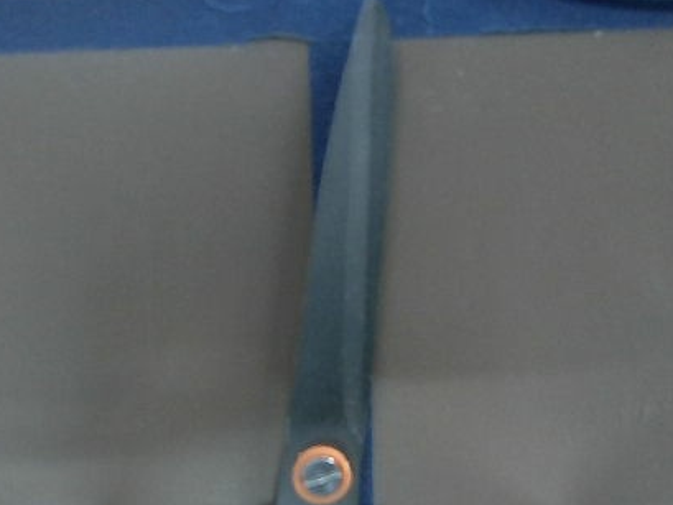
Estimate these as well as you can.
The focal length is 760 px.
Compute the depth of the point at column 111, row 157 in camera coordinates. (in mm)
134
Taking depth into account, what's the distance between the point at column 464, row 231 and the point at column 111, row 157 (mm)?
64
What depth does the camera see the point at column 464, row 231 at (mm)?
140
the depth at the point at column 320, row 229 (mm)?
137
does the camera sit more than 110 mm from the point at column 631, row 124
yes
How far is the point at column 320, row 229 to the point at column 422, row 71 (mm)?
33
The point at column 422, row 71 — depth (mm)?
138
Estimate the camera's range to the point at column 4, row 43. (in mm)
131
